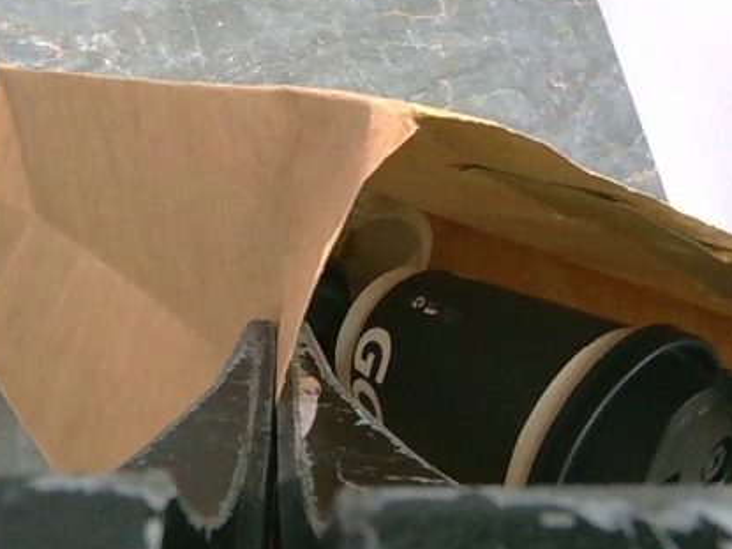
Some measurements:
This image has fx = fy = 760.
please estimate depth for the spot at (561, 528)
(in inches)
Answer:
1.3 inches.
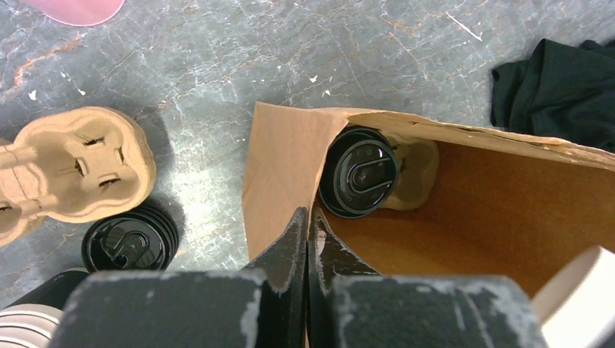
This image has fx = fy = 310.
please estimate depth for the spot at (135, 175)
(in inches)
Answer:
13.6 inches.
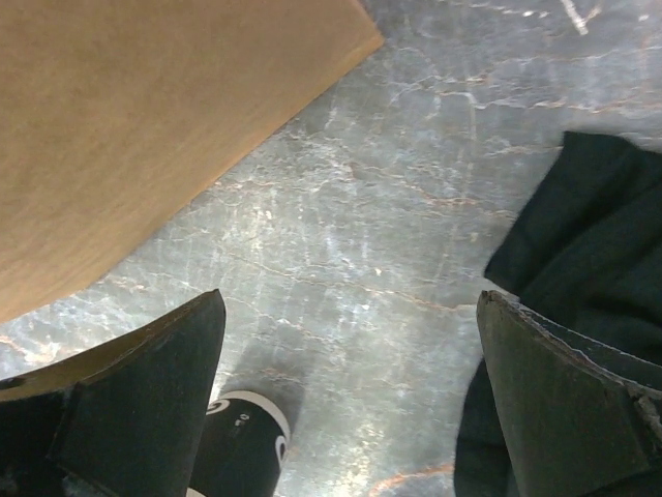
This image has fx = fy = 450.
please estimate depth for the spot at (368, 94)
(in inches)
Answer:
9.3 inches.
